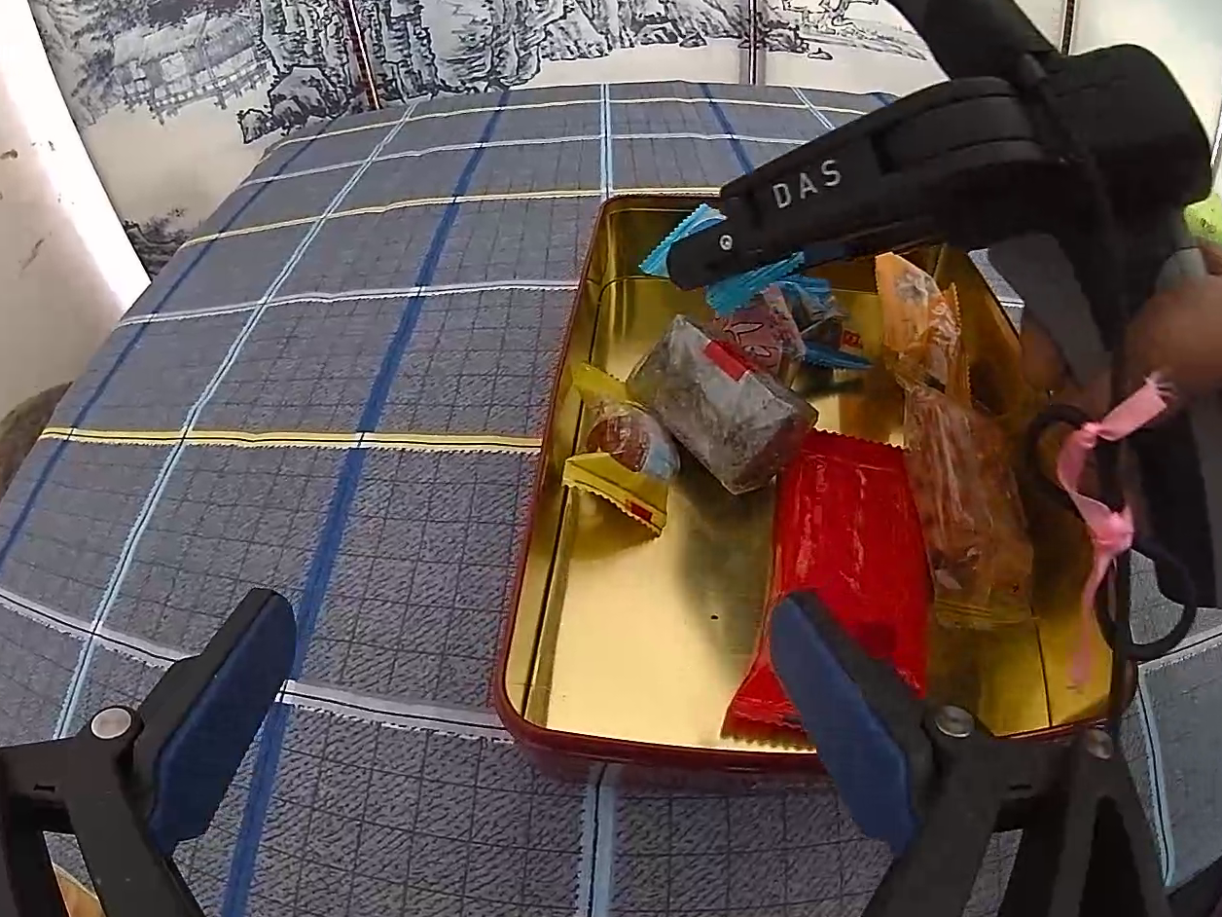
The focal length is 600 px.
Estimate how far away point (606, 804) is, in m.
0.142
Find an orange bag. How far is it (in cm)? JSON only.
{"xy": [954, 466], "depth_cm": 16.4}
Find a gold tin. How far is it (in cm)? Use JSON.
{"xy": [638, 622], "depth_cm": 17.9}
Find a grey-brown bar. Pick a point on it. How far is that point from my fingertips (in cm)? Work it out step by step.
Where the fingertips would meet: at (531, 582), depth ≈ 13.1 cm
Grey-brown bar: at (720, 403), depth ≈ 19.4 cm
Forward = object depth - fingertip depth = 19.4 - 13.1 = 6.3 cm
Right of the fingertips ≈ 6.3 cm
Down from the fingertips ≈ -4.3 cm
Straight-line distance = √(forward² + right² + down²) = √(6.3² + 6.3² + (-4.3)²) = 9.9 cm
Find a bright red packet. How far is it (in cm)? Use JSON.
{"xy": [846, 543], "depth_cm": 17.1}
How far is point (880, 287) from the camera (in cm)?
21.7
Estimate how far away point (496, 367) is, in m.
0.269
